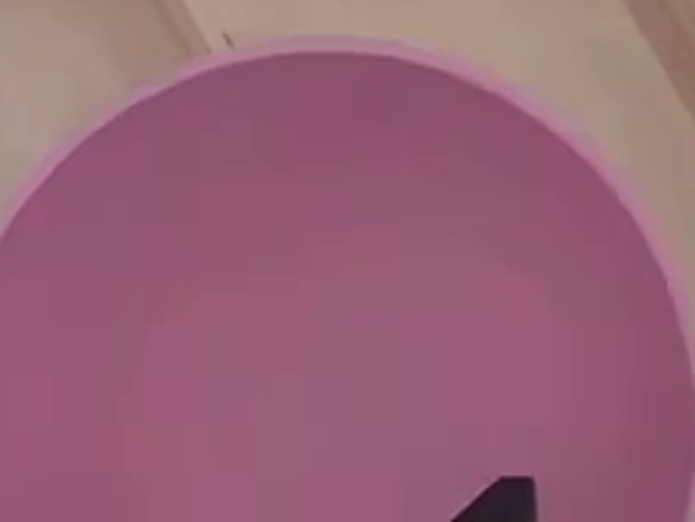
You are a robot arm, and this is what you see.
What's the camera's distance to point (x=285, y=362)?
roughly 0.275 m
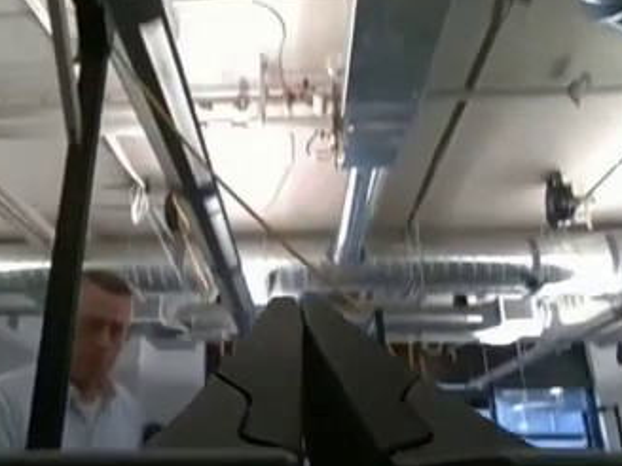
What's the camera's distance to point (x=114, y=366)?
roughly 1.417 m
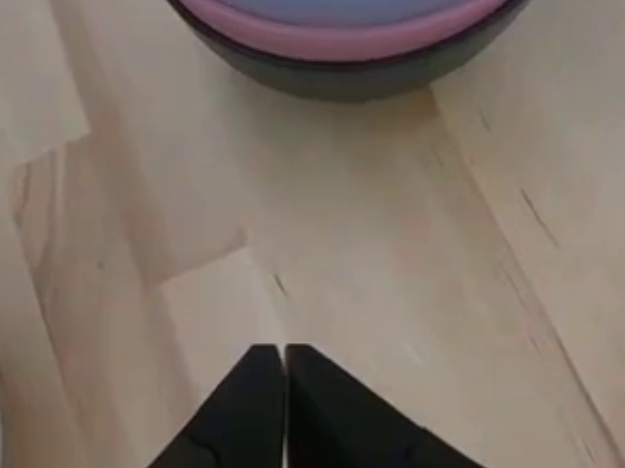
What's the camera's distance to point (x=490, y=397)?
roughly 0.252 m
